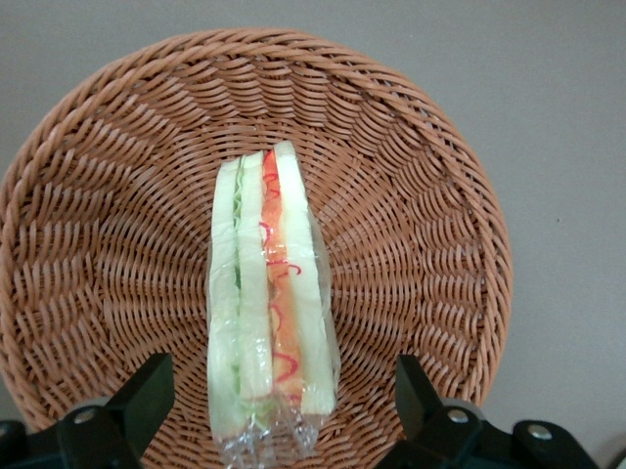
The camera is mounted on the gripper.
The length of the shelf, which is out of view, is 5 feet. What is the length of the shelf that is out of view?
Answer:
The shelf is 5 feet long.
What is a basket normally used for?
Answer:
Holding or carrying items
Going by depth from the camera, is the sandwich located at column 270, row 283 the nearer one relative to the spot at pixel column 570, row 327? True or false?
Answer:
true
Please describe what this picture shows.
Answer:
A wrapped sandwich lies in a round, brown woven basket on a grey surface, with two black gripper fingers visible at the bottom of the picture.
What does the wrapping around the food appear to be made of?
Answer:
The wrapping appears to be made of clear plastic.
